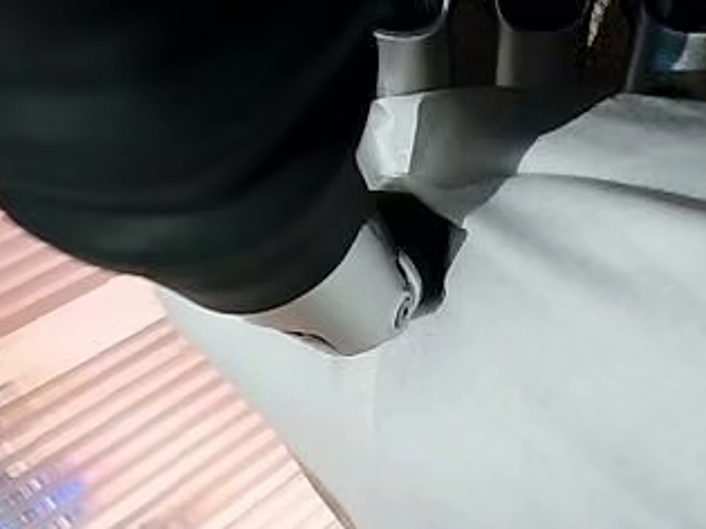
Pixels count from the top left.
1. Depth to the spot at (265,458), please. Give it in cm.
Around 108.9 centimeters
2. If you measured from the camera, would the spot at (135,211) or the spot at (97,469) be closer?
The spot at (135,211)
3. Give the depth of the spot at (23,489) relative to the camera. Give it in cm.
Around 101.9 centimeters
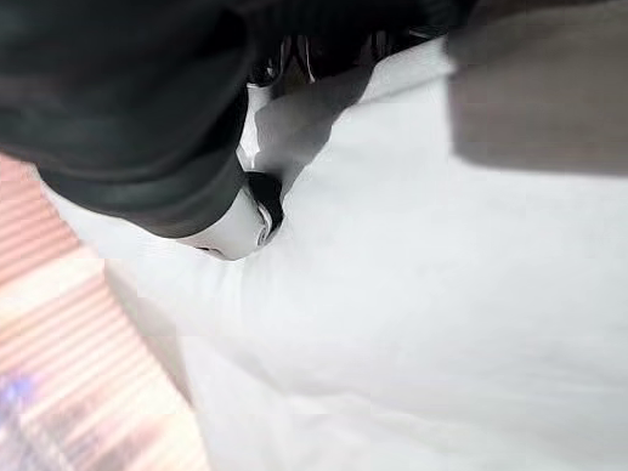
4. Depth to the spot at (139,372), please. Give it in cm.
Around 94.1 centimeters
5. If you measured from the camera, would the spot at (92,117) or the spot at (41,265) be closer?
The spot at (92,117)
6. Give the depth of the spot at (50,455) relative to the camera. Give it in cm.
Around 80.6 centimeters
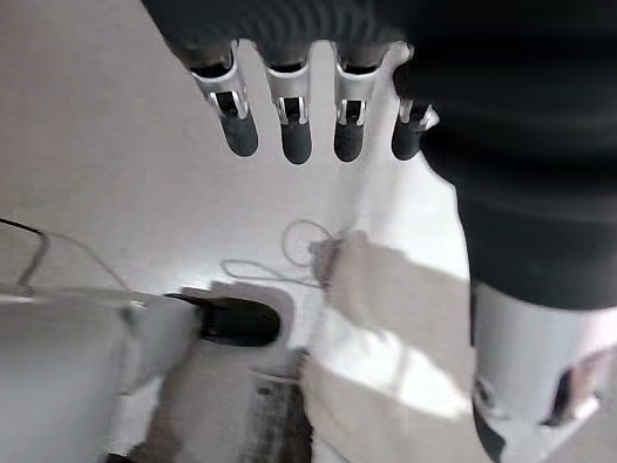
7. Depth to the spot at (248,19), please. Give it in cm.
Around 7.4 centimeters
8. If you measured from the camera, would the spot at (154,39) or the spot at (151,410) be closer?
The spot at (151,410)
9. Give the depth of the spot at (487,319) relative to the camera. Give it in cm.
Around 7.1 centimeters
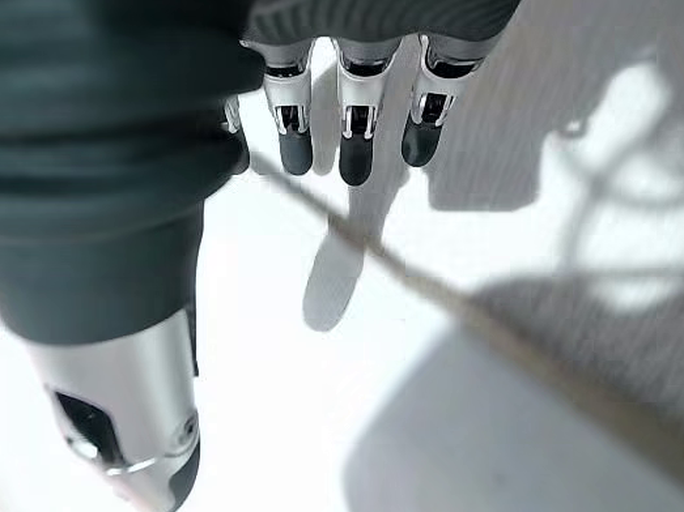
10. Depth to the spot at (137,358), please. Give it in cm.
Around 6.7 centimeters
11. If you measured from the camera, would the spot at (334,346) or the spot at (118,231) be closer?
The spot at (118,231)
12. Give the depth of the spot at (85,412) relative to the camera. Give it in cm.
Around 6.9 centimeters
